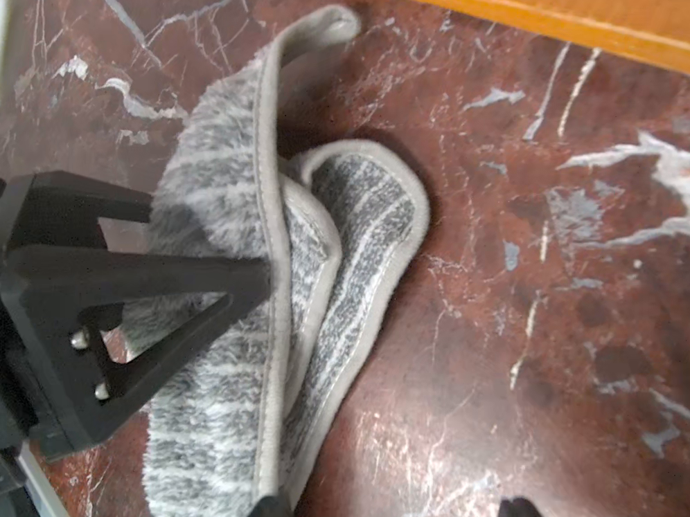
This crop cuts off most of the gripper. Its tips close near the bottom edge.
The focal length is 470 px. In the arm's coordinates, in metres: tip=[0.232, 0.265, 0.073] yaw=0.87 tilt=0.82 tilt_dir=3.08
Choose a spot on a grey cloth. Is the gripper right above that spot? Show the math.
Grey cloth: pixel (334, 221)
Going straight down, the gripper lands at: (503, 448)
Gap right in the picture ≈ -0.065 m
Gap up in the picture ≈ 0.075 m
Picture right, in the arm's axes = (cos(yaw), sin(yaw)) = (cos(0.87), sin(0.87)) = (0.645, 0.764)
Picture up, in the arm's axes = (-sin(yaw), cos(yaw)) = (-0.764, 0.645)
Move = gap right × picture right + gap up × picture up = -0.065 × (0.645, 0.764) + 0.075 × (-0.764, 0.645) = (-0.099, -0.001) m
Target = tip + move = (0.232, 0.265) + (-0.099, -0.001) = (0.133, 0.264) m
Length of the move = √((-0.099)² + (-0.001)²) = 0.099 m
Lined up (within 0.02 m)? 0.099 ≥ 0.02, so no
